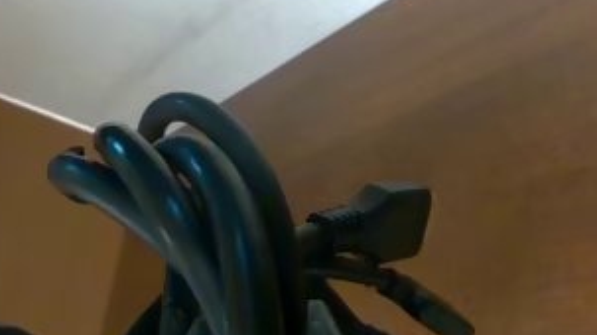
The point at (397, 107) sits 624 millimeters from the camera.
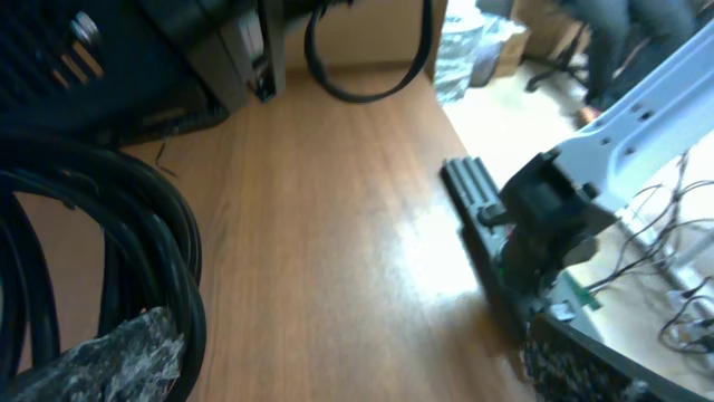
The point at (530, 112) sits 2117 millimeters from the camera.
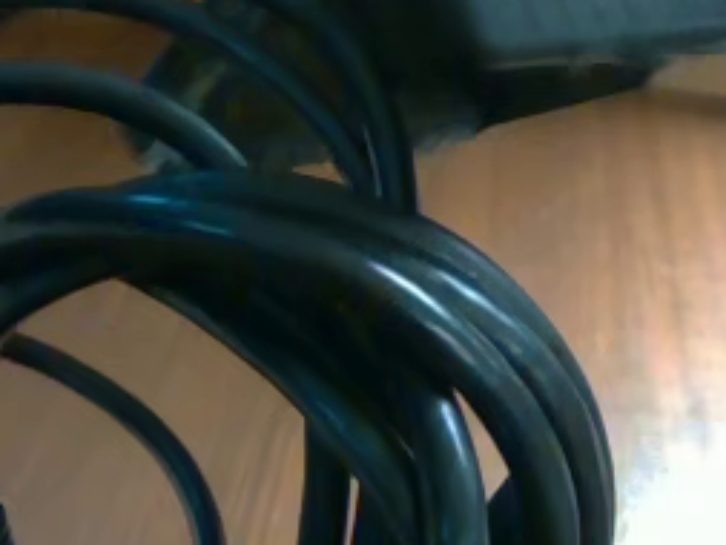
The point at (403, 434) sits 102 millimeters from the camera.
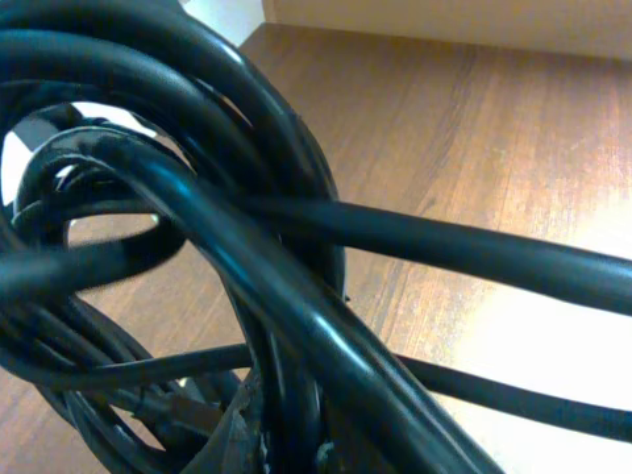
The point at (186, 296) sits 459 millimeters from the camera.
